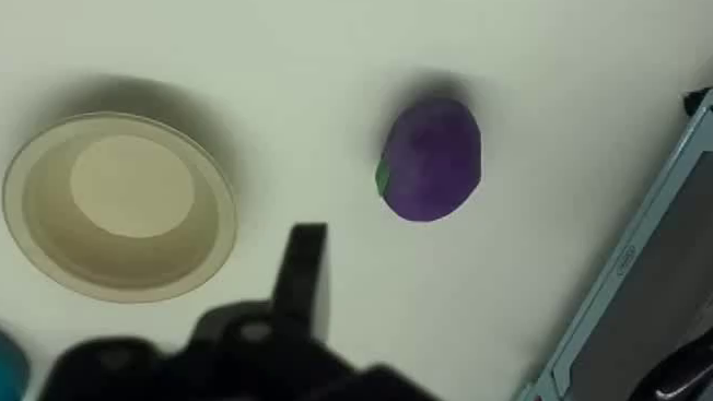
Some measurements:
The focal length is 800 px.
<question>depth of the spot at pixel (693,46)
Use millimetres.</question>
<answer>It's about 530 mm away.</answer>
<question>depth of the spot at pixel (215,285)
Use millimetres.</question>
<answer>It's about 641 mm away.</answer>
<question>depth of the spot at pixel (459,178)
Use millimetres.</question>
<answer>It's about 514 mm away.</answer>
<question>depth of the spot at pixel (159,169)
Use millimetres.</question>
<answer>It's about 578 mm away.</answer>
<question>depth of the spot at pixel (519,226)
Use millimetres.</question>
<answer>It's about 614 mm away.</answer>
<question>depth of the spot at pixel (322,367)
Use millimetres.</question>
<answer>It's about 108 mm away.</answer>
